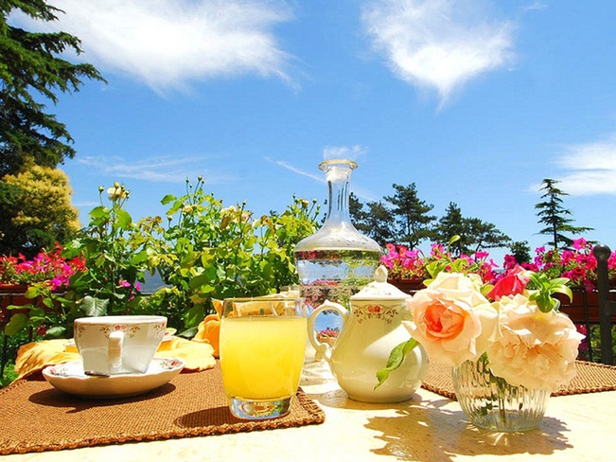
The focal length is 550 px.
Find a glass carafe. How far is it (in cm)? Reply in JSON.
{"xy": [335, 249], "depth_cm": 84.2}
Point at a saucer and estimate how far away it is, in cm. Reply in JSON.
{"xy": [113, 382], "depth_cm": 58.2}
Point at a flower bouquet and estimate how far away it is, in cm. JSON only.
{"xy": [496, 343], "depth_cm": 45.8}
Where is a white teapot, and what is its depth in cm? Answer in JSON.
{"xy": [372, 344], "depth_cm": 59.1}
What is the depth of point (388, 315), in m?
0.606
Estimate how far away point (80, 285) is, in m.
0.986
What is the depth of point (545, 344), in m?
0.453
